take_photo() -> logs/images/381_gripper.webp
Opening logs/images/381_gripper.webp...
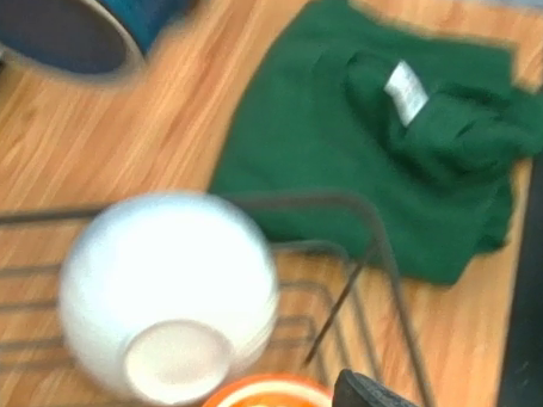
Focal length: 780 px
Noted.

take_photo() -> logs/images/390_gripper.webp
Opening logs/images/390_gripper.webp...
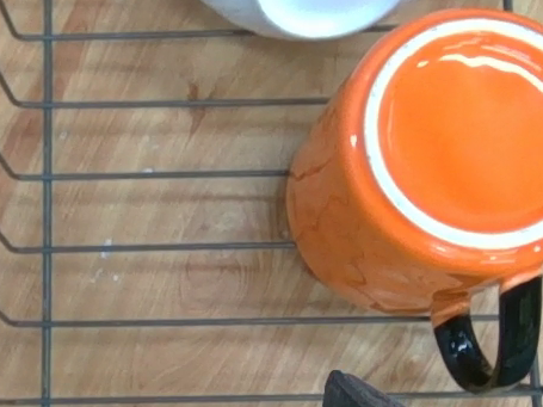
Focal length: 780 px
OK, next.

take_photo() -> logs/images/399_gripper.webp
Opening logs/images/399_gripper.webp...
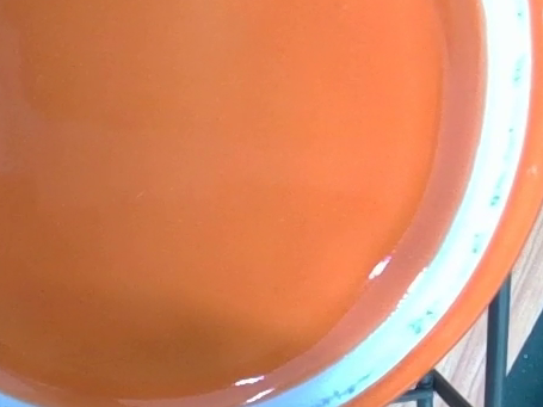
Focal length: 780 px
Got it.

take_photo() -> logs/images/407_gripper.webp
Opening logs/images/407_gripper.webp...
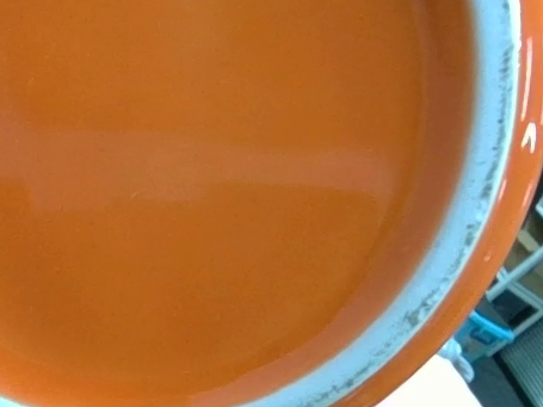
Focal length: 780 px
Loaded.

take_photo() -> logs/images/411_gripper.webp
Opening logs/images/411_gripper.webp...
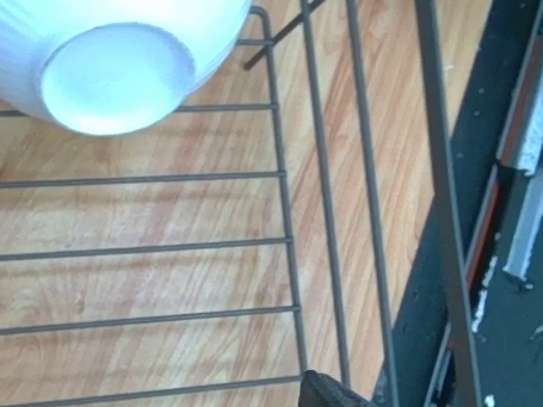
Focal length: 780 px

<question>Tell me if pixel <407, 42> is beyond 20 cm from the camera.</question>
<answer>yep</answer>
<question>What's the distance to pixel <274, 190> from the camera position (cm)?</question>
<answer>approximately 38 cm</answer>
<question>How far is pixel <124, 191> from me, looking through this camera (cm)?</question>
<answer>approximately 35 cm</answer>
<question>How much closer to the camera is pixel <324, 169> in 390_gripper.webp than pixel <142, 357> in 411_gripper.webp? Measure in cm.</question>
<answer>8 cm</answer>
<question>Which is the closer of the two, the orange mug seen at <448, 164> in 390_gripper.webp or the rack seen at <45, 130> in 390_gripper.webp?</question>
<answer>the orange mug</answer>
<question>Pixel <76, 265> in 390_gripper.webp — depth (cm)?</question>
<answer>approximately 33 cm</answer>
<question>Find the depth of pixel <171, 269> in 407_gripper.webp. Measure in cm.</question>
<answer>approximately 9 cm</answer>
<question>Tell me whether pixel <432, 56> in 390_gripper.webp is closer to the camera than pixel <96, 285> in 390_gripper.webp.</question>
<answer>yep</answer>
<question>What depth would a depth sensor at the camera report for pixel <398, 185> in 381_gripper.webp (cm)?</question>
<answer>approximately 55 cm</answer>
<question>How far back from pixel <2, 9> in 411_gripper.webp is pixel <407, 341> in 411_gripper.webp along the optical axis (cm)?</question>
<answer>approximately 15 cm</answer>
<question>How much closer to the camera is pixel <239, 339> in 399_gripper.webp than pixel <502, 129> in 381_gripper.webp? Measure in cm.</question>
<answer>48 cm</answer>
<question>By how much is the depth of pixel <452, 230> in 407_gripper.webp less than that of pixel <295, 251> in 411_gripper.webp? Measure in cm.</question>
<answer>29 cm</answer>
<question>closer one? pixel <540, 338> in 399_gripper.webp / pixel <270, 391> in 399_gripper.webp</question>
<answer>pixel <270, 391> in 399_gripper.webp</answer>
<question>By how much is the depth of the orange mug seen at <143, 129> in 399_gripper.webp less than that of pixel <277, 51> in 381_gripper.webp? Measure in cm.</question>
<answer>55 cm</answer>
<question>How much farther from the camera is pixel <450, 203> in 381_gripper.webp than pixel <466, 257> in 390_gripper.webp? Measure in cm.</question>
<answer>31 cm</answer>
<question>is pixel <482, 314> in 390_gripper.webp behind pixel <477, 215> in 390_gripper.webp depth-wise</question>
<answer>yep</answer>
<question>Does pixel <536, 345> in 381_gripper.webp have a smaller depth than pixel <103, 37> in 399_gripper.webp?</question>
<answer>nope</answer>
